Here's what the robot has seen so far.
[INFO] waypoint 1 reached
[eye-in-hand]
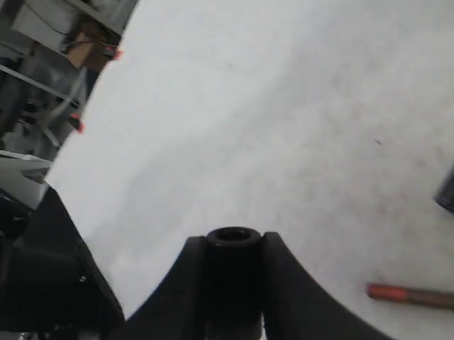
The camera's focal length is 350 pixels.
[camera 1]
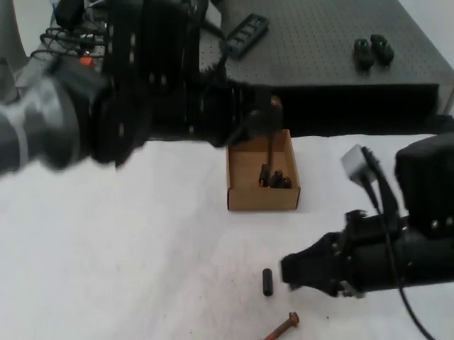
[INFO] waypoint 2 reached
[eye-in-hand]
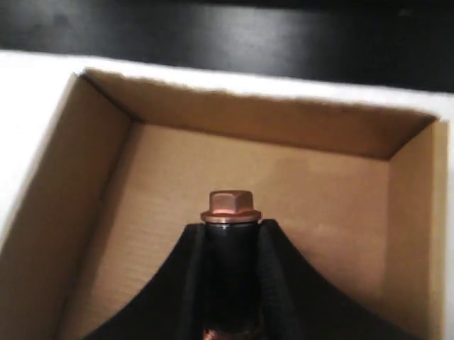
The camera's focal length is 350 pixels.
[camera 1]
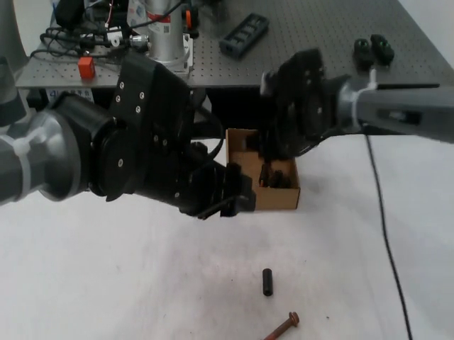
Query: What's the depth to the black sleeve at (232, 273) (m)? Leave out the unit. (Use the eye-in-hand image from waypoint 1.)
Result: 0.103
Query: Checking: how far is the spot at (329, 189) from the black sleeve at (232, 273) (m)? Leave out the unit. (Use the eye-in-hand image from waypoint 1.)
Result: 0.194
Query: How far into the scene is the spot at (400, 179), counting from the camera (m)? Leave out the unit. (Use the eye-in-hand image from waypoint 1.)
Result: 0.248
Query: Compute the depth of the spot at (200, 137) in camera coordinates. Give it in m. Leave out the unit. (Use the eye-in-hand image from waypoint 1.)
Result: 0.407
